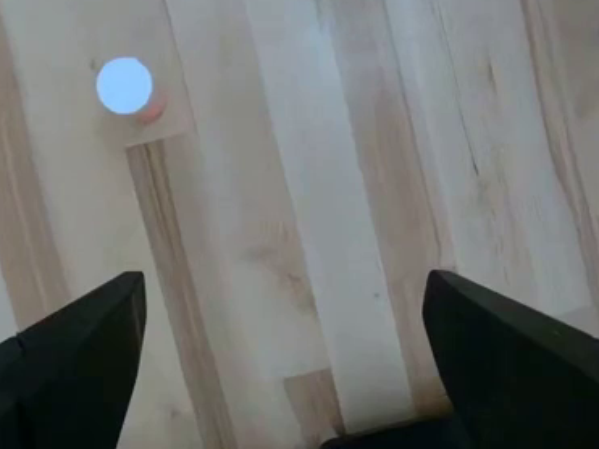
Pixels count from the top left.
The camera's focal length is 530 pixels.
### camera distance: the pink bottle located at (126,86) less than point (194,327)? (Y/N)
Y.

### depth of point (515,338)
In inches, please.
3 in.

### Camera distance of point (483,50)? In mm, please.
316 mm.

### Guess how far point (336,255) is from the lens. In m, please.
0.32 m.

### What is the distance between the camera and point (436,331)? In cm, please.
11 cm.

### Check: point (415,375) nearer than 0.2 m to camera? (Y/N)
N.

